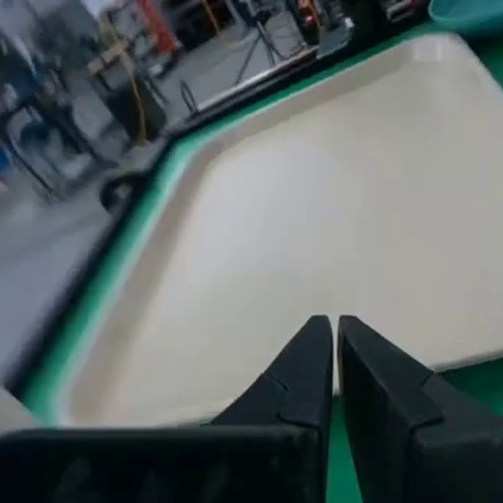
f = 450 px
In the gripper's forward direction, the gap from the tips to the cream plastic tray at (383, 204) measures 22 centimeters.
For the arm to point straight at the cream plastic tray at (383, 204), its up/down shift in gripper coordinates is 2 centimeters down.
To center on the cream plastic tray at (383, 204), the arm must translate right.
